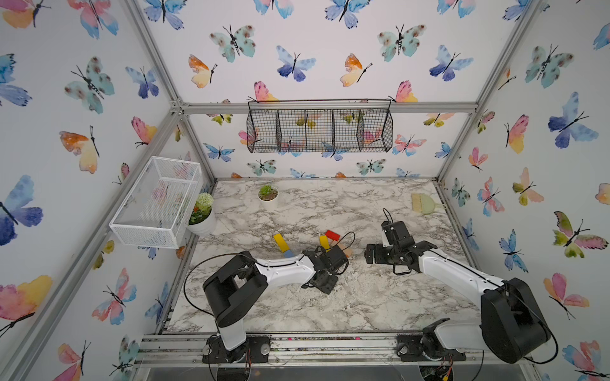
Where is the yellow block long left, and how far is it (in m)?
(284, 247), 0.983 m
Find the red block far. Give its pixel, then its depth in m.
(331, 235), 1.032 m
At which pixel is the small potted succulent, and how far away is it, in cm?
(268, 194), 105.8 cm
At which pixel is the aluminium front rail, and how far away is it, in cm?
(377, 347), 76.4 cm
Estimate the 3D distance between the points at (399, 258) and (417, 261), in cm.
5.7
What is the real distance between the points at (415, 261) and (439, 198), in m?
0.666
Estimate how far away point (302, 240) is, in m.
1.010
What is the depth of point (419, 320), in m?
0.813
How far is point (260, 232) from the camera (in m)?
1.033
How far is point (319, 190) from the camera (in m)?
1.184
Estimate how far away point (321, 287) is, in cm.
79.0
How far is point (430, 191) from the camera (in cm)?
118.2
